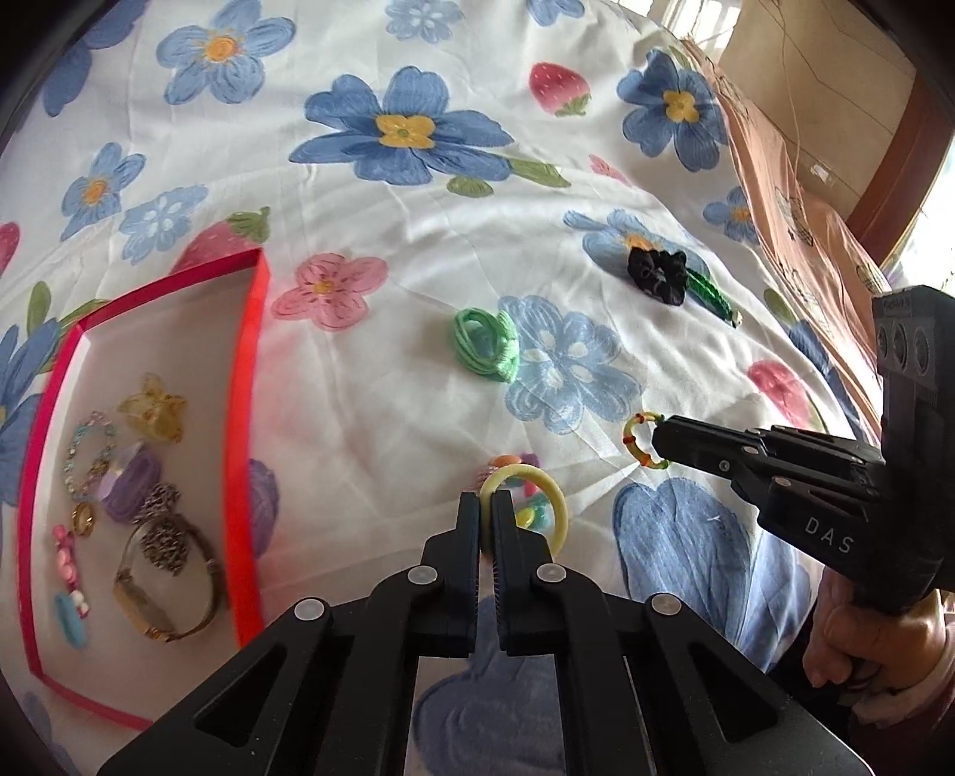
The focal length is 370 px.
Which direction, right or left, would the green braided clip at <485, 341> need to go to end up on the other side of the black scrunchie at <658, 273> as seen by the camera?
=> right
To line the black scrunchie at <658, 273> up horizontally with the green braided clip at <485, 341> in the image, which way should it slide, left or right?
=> left
